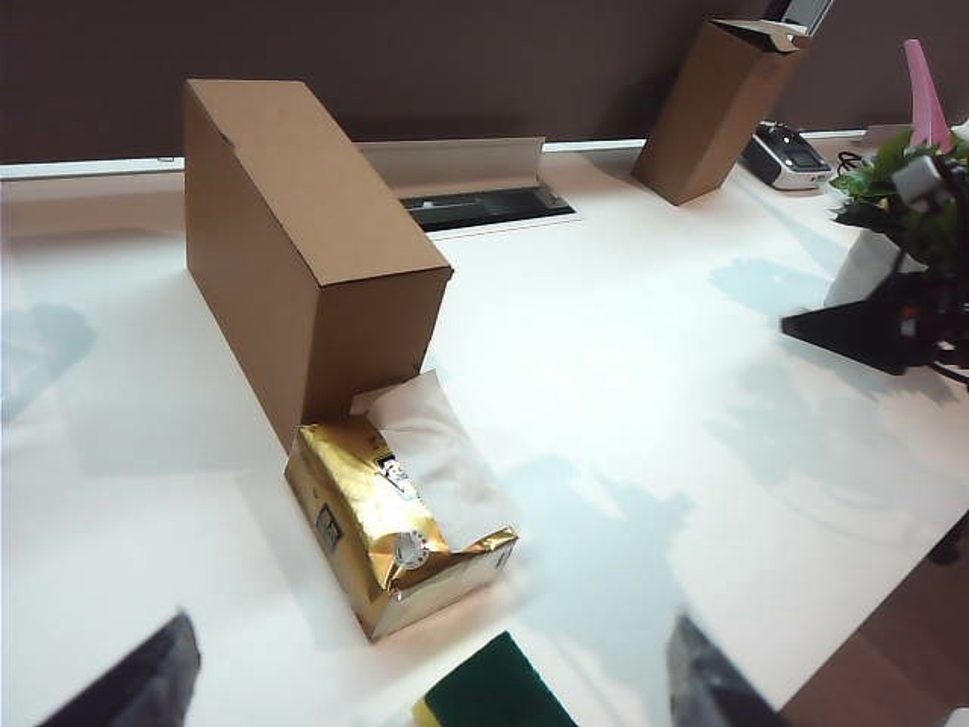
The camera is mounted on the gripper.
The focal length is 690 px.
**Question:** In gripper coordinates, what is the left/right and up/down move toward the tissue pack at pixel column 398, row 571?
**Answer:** Left 5.1cm / down 22.4cm.

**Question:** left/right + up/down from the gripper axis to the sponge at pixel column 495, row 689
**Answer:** Right 0.6cm / down 28.2cm.

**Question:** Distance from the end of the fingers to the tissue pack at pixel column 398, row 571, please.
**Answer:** Roughly 32.6cm.

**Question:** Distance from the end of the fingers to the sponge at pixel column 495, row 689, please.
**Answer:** Roughly 34.4cm.

